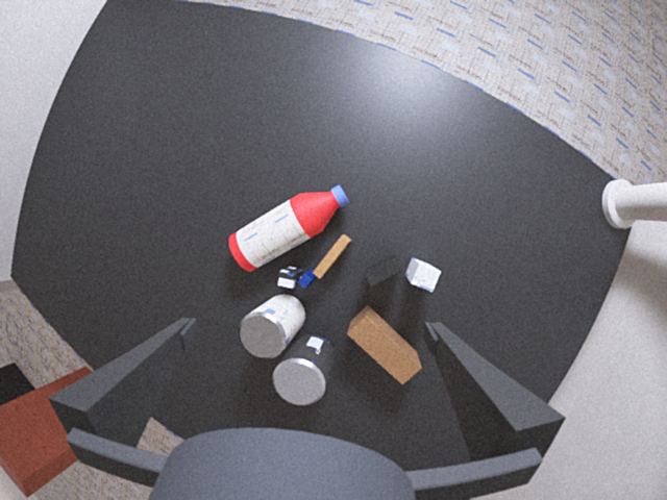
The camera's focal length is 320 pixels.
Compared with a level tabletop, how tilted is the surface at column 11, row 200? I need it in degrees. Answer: 90
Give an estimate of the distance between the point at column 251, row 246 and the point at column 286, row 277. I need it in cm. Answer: 6.7
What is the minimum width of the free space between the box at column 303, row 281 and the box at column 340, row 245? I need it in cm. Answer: 0.5
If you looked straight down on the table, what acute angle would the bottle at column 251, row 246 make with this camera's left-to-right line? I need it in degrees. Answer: 29
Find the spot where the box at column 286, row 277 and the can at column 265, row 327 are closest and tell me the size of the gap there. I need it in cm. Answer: 2.4
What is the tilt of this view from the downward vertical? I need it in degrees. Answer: 8
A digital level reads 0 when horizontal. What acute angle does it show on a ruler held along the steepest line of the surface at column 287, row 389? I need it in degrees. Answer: 0
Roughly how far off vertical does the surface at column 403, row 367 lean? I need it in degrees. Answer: 90
